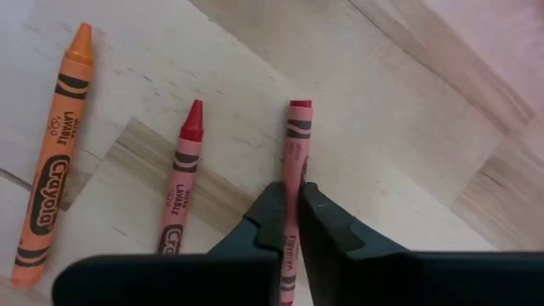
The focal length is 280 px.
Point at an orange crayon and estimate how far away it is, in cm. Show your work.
Pixel: (53, 157)
Opposite edges: (25, 287), (87, 24)
Apparent size = √((87 - 25)² + (287 - 24)²) = 270 px
Actual size ≈ 8.6 cm
Distance = focal length · actual size / apparent size = 280 · 8.6 / 270 = 8.9 cm
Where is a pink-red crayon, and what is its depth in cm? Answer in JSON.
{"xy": [297, 153], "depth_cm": 9.4}
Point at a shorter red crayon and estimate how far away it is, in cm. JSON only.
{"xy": [180, 179], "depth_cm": 9.2}
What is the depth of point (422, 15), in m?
0.10
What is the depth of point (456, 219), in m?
0.11
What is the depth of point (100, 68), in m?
0.08
